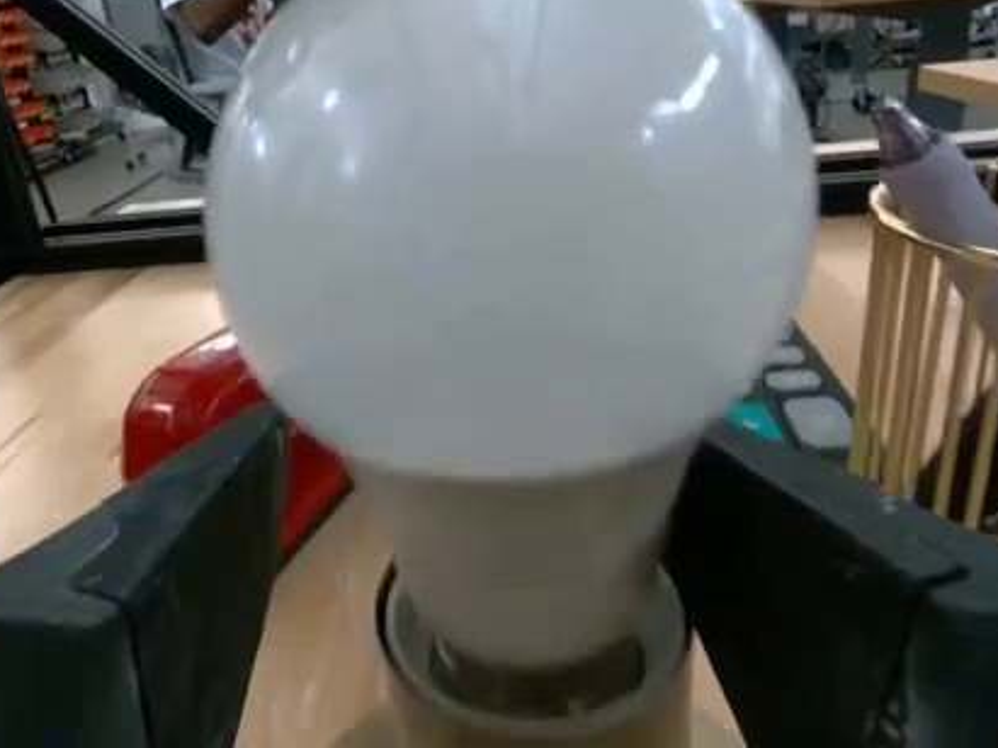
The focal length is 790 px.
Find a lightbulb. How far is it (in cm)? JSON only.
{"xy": [513, 190], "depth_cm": 5.6}
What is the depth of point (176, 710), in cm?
6.7
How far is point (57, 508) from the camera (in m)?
0.269
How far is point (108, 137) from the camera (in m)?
4.955
